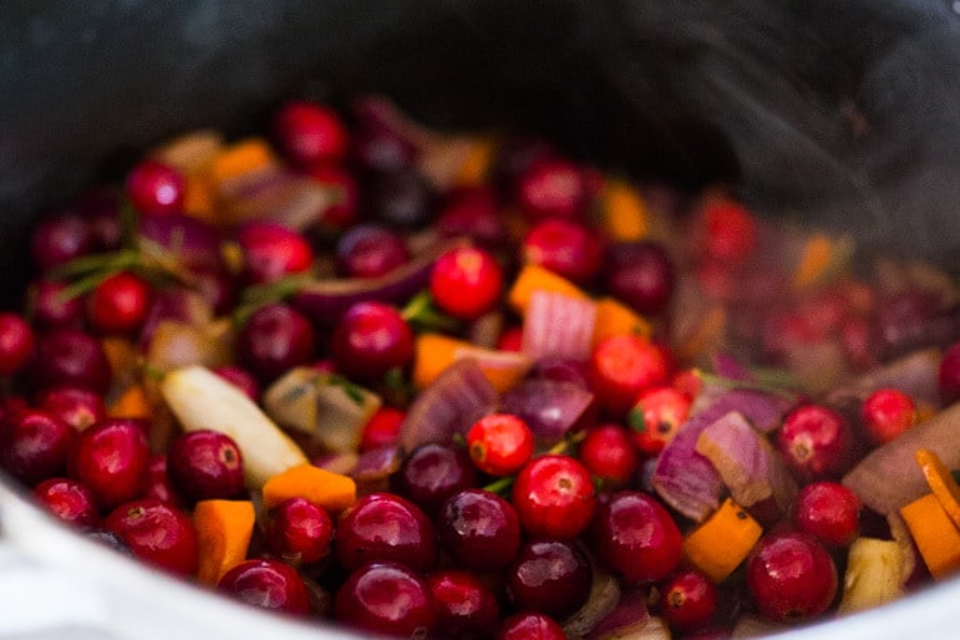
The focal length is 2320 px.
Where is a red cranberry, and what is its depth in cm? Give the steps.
Location: (385, 533)
Edge pixels: (338, 528), (432, 538)
Size in the image = sqrt((432 - 338)**2 + (538 - 528)**2) = 95 px
Real size ~ 1.7 cm
Depth = focal length * real size / size in the image = 2320 * 1.7 / 95 = 41.5 cm
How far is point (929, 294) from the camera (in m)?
0.474
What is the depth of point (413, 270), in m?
0.492
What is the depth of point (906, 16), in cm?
45.7
